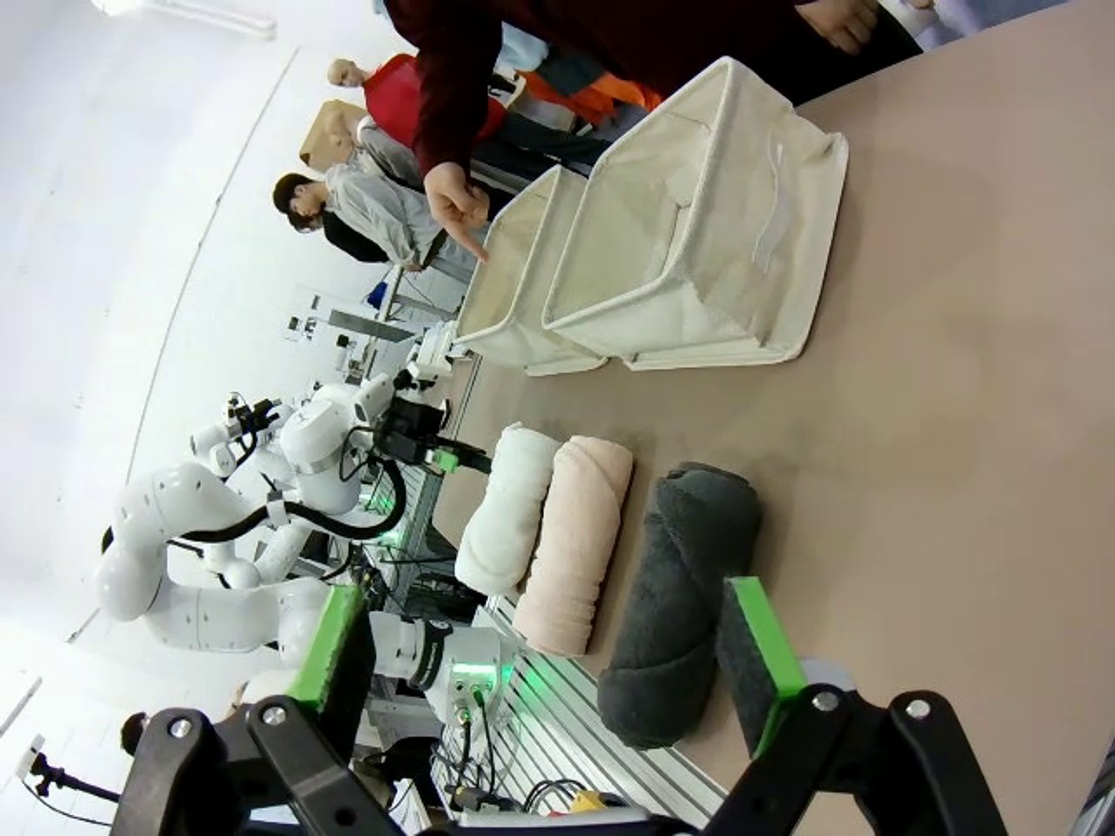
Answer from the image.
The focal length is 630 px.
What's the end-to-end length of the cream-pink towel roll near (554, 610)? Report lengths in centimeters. 21.4
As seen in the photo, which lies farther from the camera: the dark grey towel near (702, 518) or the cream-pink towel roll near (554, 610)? cream-pink towel roll
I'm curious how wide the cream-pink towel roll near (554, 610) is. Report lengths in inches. 2.8
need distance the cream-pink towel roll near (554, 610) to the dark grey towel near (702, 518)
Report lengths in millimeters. 227
